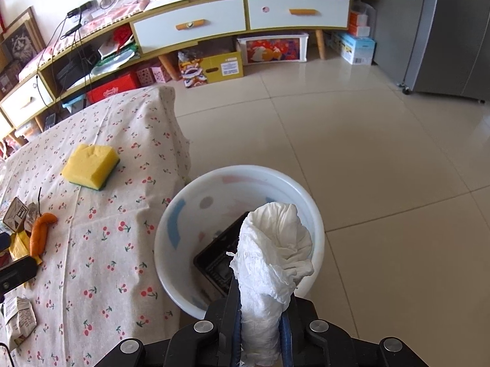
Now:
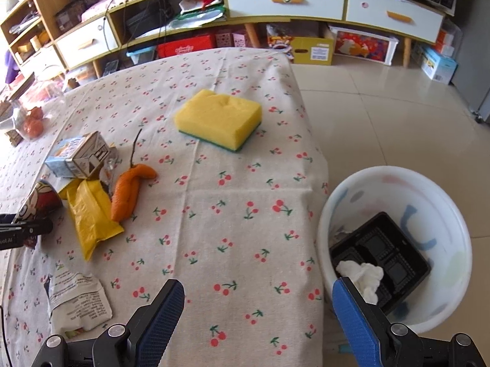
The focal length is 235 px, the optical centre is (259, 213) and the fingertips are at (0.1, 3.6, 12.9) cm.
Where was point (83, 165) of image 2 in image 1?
[10, 224]
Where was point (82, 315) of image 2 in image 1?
[21, 325]
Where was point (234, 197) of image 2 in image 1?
[95, 226]
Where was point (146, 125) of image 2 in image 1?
[53, 180]
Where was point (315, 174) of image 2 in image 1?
[156, 193]
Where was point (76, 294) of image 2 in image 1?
[16, 311]
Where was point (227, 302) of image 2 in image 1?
[91, 302]
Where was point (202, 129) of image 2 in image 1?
[76, 178]
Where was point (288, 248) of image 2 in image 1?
[127, 257]
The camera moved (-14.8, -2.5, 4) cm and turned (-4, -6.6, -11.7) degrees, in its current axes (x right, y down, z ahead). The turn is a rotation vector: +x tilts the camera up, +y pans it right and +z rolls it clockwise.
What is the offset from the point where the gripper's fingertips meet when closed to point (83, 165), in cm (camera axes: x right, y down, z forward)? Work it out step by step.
In image 1: (10, 224)
Lens distortion: too large to triangulate
Depth by eye ≈ 20.1 cm
Right of the camera ≈ -19.5 cm
Down from the camera ≈ -5.2 cm
Offset = (right, down, depth) - fingertips = (-19.5, -5.2, 20.1) - (0.1, 3.6, 12.9) = (-19.6, -8.8, 7.2) cm
Between the fingers? no
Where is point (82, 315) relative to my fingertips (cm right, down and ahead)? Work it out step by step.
In image 1: (21, 325)
Lens distortion: too large to triangulate
Depth by eye ≈ 16.0 cm
Right of the camera ≈ -16.9 cm
Down from the camera ≈ 9.8 cm
Offset = (right, down, depth) - fingertips = (-16.9, 9.8, 16.0) - (0.1, 3.6, 12.9) = (-17.0, 6.2, 3.1) cm
Between the fingers? no
